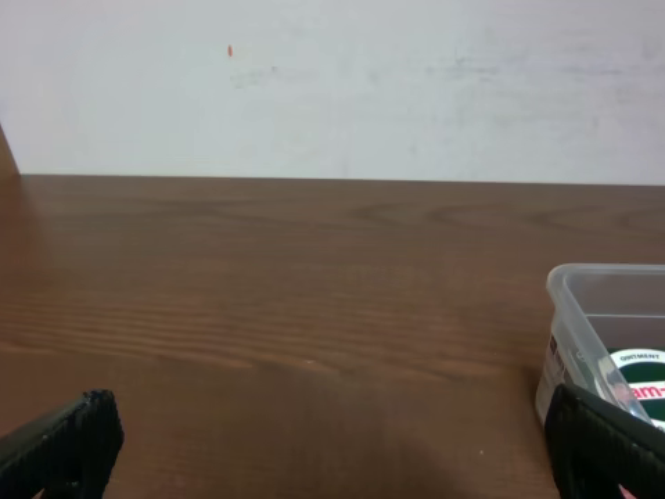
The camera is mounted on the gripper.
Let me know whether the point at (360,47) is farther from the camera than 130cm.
No.
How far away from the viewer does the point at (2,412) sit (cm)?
30.1cm.
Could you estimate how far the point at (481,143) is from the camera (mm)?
576mm.
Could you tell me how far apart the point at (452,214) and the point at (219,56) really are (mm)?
344mm.
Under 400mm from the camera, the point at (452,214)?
No.
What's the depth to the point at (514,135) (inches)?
22.3in.
